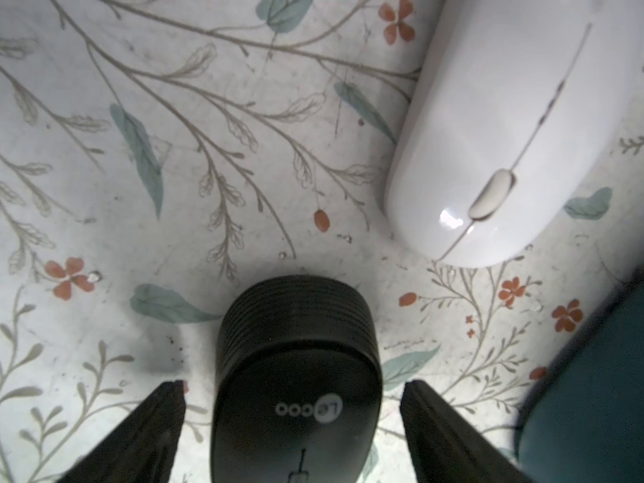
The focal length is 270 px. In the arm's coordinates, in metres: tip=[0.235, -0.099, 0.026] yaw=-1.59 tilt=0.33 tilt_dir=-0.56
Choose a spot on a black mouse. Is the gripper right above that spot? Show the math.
Black mouse: pixel (296, 401)
Spot straight below the gripper: (289, 394)
Gap right in the image ≈ 0.000 m
Gap up in the image ≈ 0.009 m (measured parallel to the ground, though from here the point appears below the landing spot)
Image right, in the arm's axes = (cos(yaw), sin(yaw)) = (cos(-1.59), sin(-1.59)) = (-0.019, -1.000)
Image up, in the arm's axes = (-sin(yaw), cos(yaw)) = (1.000, -0.019)
Move = gap right × image right + gap up × image up = 0.000 × (-0.019, -1.000) + 0.009 × (1.000, -0.019) = (0.009, 0.000) m
New position = tip + move = (0.235, -0.099) + (0.009, 0.000) = (0.244, -0.099) m
Length of the move = √(0.009² + 0.000²) = 0.009 m
Lined up (within 0.02 m)? 0.009 < 0.02, so yes
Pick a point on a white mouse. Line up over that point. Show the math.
White mouse: pixel (505, 137)
Spot straight below the gripper: (289, 394)
Gap right in the image ≈ 0.061 m
Gap up in the image ≈ 0.080 m
Image right, in the arm's axes = (cos(yaw), sin(yaw)) = (cos(-1.59), sin(-1.59)) = (-0.019, -1.000)
Image up, in the arm's axes = (-sin(yaw), cos(yaw)) = (1.000, -0.019)
Move = gap right × image right + gap up × image up = 0.061 × (-0.019, -1.000) + 0.080 × (1.000, -0.019) = (0.079, -0.063) m
New position = tip + move = (0.235, -0.099) + (0.079, -0.063) = (0.314, -0.162) m
Length of the move = √(0.079² + (-0.063)²) = 0.101 m
Lined up already (within 0.02 m)? 0.101 ≥ 0.02, so no
